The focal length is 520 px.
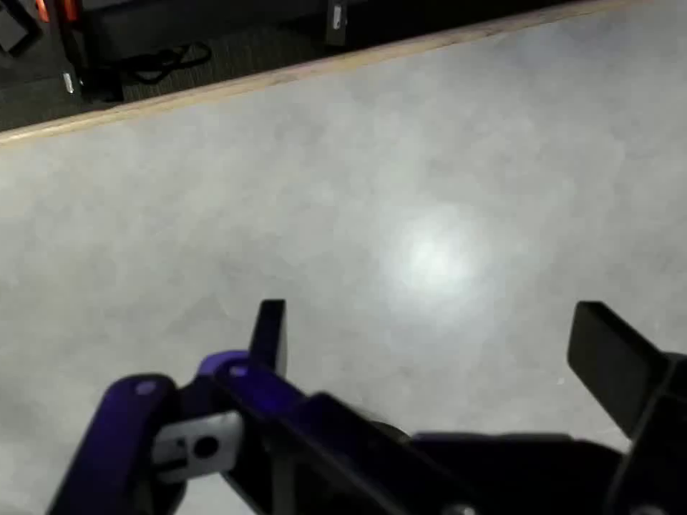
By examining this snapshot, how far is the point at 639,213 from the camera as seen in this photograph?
0.546 m

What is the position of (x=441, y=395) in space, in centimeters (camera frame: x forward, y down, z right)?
(61.4, 16.2, 11.4)

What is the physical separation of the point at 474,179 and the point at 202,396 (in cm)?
45.1

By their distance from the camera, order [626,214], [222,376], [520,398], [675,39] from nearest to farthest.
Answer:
[222,376]
[675,39]
[626,214]
[520,398]

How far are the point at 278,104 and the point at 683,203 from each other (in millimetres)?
422

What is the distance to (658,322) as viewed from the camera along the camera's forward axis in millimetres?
597

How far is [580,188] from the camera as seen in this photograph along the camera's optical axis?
1.744 feet

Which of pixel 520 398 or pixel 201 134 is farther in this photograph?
pixel 520 398

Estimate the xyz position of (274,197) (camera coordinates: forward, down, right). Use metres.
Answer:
(0.514, -0.059, -0.068)

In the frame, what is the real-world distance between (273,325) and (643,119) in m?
0.506

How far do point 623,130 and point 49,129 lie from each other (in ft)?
1.775

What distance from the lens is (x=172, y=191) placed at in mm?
505

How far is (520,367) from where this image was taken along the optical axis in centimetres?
60.7

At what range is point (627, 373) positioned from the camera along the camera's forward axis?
13.2 cm

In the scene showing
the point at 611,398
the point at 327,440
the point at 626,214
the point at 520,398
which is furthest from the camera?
the point at 520,398

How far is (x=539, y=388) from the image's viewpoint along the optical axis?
620 mm

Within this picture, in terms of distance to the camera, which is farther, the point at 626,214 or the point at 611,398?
the point at 626,214

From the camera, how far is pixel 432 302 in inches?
22.35

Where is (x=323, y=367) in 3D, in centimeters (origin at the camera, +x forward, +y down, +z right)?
(58.9, 12.4, -2.3)

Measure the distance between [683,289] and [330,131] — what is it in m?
0.424

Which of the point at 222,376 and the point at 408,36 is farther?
the point at 408,36

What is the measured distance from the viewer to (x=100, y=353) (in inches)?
22.26

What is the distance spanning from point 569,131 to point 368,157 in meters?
0.195
